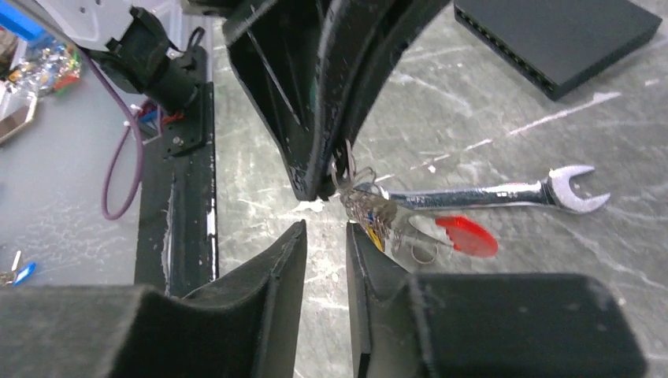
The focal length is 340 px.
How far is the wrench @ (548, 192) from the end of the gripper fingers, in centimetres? 22.9
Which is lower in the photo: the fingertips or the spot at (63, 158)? the fingertips
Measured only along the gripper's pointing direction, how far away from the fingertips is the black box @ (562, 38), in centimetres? 22.8
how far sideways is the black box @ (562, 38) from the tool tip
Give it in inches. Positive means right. 8.4
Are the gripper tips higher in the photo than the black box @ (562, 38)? no
